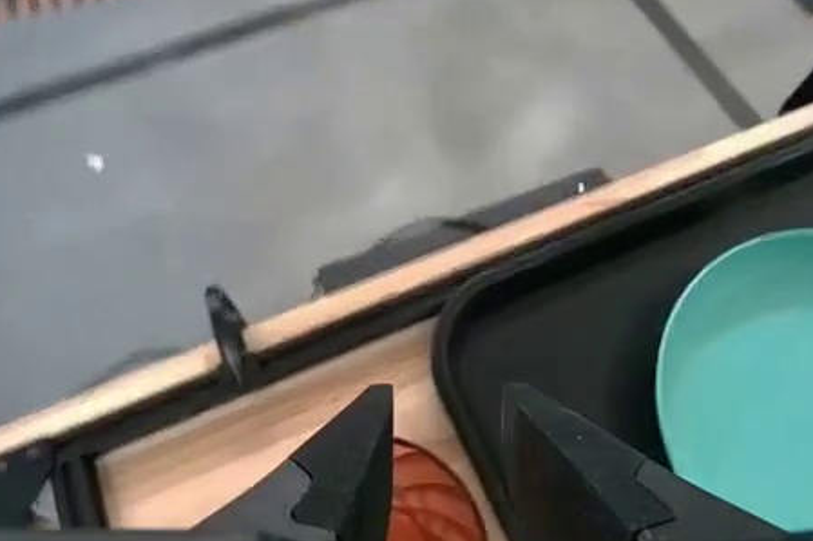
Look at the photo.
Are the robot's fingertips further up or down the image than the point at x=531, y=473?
up
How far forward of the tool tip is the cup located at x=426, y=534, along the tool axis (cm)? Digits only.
19
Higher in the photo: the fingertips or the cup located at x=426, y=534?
the fingertips
